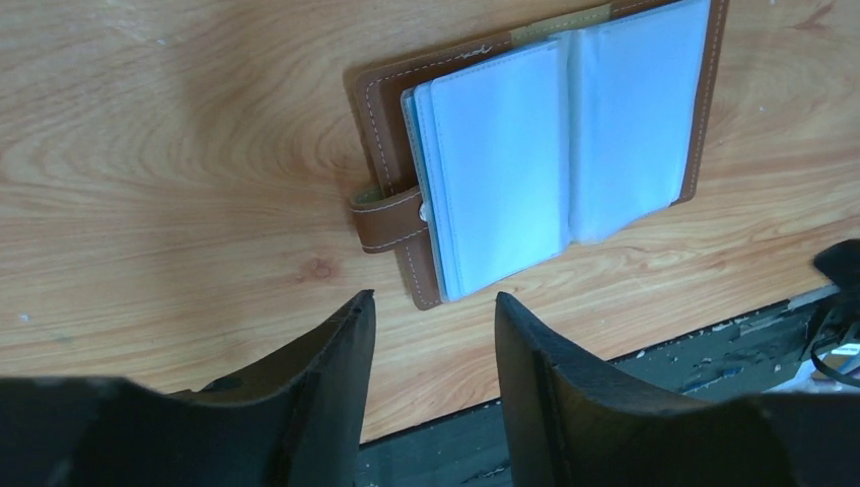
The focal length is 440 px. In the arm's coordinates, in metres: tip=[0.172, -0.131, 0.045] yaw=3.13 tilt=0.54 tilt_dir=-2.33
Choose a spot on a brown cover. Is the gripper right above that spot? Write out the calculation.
Brown cover: pixel (392, 228)
Going straight down, the gripper lands at: (402, 252)
Error right in the picture ≈ -0.005 m
Error up in the picture ≈ 0.016 m
Picture right, in the arm's axes = (cos(yaw), sin(yaw)) = (cos(3.13), sin(3.13)) = (-1.000, 0.012)
Picture up, in the arm's axes = (-sin(yaw), cos(yaw)) = (-0.012, -1.000)
Move = error right · picture right + error up · picture up = -0.005 · (-1.000, 0.012) + 0.016 · (-0.012, -1.000) = (0.005, -0.016) m
New position = tip + move = (0.172, -0.131) + (0.005, -0.016) = (0.177, -0.147) m
Distance to move = √(0.005² + (-0.016)²) = 0.017 m
Lined up (within 0.02 m)? 0.017 < 0.02, so yes
